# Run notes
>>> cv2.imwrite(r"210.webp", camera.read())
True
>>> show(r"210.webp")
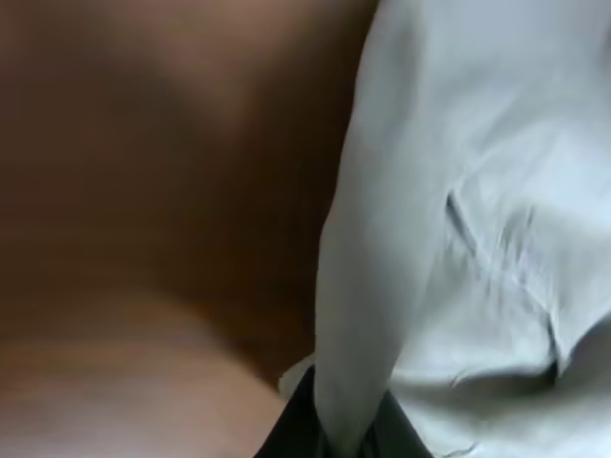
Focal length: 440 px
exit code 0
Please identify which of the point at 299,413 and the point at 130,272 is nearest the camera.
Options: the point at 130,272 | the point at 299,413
the point at 299,413
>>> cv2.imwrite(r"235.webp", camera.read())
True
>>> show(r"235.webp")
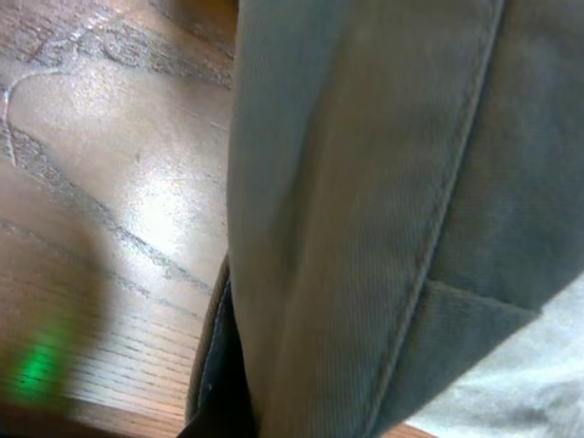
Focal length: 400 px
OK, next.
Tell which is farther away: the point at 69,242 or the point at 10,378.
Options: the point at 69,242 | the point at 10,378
the point at 10,378
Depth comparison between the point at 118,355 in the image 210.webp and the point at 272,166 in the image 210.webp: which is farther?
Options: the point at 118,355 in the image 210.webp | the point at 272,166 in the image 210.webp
the point at 272,166 in the image 210.webp
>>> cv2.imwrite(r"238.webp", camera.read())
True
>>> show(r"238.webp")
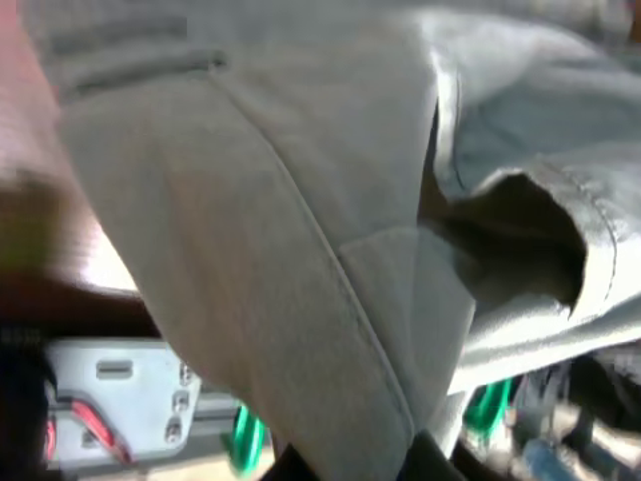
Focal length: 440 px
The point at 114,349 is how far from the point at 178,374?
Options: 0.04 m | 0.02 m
0.04 m
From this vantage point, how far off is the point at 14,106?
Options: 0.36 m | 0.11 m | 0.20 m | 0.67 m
0.20 m
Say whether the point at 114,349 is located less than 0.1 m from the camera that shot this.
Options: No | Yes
No
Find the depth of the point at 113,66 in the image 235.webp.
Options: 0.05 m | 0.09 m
0.09 m
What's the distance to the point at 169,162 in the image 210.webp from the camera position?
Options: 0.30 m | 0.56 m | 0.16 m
0.16 m
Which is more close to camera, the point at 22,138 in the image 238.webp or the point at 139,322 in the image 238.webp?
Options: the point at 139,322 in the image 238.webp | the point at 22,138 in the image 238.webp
the point at 22,138 in the image 238.webp
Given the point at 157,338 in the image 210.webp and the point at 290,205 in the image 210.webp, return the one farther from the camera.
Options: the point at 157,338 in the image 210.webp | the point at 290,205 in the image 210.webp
the point at 290,205 in the image 210.webp
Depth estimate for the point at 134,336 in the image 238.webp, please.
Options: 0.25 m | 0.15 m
0.25 m
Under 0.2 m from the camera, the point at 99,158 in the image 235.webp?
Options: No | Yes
Yes
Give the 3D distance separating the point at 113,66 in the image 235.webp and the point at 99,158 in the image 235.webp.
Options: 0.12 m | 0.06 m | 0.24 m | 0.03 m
0.03 m
